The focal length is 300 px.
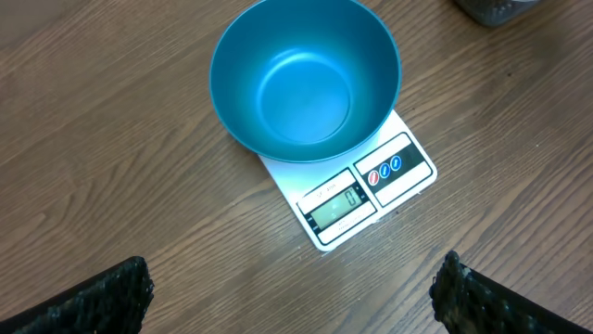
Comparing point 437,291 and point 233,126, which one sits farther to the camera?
point 233,126

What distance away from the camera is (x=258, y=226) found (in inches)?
13.14

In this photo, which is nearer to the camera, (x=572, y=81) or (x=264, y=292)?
(x=264, y=292)

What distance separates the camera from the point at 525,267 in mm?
303

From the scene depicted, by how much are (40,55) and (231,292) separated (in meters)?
0.418

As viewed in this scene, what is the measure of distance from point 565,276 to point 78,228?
52.9cm

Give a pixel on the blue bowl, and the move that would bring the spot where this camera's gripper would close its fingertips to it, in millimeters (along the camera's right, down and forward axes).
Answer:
[306,79], offset (10, -131, 237)

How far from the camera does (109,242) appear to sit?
342 mm

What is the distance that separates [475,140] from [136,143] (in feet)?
1.317

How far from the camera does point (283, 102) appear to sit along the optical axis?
0.329 meters

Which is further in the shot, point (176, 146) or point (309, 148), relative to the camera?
point (176, 146)

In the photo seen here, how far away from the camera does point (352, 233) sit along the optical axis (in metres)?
0.311

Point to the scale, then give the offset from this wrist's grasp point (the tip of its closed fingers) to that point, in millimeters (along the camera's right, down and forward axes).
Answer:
(372, 186), offset (79, -14, 222)

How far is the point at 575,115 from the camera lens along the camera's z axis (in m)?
0.336

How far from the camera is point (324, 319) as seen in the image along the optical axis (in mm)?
306

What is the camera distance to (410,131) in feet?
1.071

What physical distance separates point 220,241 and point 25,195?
255 mm

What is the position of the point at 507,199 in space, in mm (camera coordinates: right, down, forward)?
(225, 34, 320)

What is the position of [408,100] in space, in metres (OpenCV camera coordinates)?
(0.131, -0.079, 0.356)
